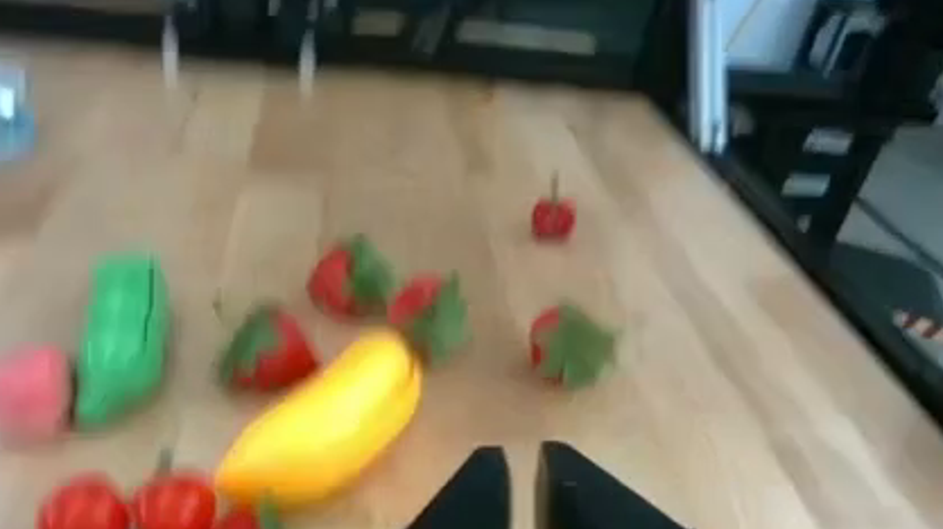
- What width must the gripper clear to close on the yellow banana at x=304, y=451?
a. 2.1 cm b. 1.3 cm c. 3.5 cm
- c. 3.5 cm
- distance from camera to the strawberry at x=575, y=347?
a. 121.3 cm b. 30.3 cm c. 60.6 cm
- b. 30.3 cm
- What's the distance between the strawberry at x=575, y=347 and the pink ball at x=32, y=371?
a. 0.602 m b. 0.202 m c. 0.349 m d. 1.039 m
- b. 0.202 m
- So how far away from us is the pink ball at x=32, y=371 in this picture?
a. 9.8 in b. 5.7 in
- a. 9.8 in
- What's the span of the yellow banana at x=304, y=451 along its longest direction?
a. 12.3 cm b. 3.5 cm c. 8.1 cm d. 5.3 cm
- c. 8.1 cm
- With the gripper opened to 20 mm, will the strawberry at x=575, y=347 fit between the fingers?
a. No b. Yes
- a. No
